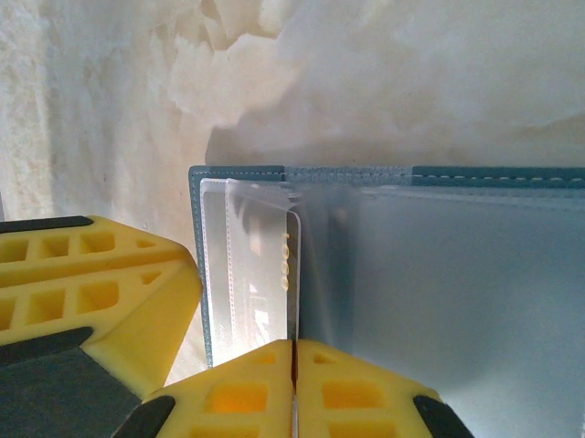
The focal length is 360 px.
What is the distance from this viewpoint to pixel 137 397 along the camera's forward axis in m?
0.100

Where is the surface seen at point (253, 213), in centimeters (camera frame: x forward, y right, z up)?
(12.1, -1.3, 0.3)

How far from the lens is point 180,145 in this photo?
0.167m

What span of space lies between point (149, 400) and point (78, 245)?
6.8 centimetres

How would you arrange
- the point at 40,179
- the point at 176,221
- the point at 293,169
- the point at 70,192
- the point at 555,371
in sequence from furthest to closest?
the point at 40,179, the point at 70,192, the point at 176,221, the point at 293,169, the point at 555,371

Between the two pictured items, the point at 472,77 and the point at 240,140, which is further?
the point at 240,140

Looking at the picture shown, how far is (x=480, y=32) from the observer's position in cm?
7.8

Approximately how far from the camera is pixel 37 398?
3.28 inches

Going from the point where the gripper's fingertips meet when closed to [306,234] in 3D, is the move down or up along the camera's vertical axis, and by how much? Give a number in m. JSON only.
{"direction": "up", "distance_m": 0.032}

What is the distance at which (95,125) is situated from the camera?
0.232 m

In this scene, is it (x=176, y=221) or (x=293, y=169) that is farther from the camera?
(x=176, y=221)

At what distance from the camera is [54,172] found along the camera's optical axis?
0.311 m

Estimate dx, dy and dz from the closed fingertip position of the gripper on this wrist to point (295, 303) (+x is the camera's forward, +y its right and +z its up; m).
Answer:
(0.005, 0.000, 0.013)

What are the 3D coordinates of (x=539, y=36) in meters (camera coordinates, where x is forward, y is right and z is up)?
(0.071, 0.049, 0.037)

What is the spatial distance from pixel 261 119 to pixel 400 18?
0.185ft

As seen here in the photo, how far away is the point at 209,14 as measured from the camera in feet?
0.454

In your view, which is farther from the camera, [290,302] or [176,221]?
[176,221]

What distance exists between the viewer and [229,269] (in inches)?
5.53

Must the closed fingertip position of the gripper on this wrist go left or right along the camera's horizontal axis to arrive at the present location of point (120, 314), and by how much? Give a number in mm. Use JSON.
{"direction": "left", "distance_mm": 45}

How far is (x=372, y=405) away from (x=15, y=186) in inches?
19.90

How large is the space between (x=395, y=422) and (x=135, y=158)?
7.47 inches

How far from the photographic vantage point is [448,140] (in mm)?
86

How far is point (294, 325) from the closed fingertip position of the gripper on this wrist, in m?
0.008

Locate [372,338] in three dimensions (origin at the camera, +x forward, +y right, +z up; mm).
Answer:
(102, 23, -33)

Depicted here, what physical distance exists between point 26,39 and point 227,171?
0.292 meters

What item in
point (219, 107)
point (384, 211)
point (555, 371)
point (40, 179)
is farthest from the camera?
point (40, 179)

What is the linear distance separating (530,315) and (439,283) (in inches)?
0.77
